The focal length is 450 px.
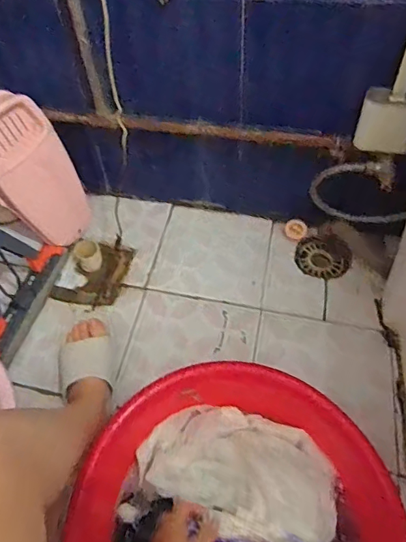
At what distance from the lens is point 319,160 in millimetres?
869

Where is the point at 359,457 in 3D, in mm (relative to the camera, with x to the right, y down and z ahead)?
(208, 245, 663)

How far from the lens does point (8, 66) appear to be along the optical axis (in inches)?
33.83

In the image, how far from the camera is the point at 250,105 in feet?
2.691

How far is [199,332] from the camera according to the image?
92.7cm

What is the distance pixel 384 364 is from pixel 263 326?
22.3cm

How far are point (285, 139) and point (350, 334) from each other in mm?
393

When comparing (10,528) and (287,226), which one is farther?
(287,226)

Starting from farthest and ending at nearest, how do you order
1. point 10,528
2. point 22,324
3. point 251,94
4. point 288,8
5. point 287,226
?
point 287,226 > point 22,324 > point 251,94 > point 288,8 > point 10,528

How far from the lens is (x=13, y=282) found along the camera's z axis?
3.030 feet

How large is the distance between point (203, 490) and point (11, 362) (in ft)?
1.463

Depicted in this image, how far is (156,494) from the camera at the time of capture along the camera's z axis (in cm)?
70.8

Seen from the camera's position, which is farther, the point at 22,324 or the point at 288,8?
the point at 22,324

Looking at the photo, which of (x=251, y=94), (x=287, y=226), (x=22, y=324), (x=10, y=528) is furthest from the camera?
(x=287, y=226)

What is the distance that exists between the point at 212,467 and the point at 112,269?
1.458ft

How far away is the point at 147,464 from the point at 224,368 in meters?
0.181

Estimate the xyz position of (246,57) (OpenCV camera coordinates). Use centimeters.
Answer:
(7.6, -36.7, 74.0)

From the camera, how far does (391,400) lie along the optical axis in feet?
2.769

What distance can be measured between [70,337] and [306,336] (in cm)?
43.5

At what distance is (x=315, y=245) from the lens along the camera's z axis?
3.374 feet

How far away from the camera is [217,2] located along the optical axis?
67.1 cm

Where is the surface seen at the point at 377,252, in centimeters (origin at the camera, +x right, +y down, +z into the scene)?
(34.7, -4.1, 92.8)

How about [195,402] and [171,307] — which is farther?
[171,307]
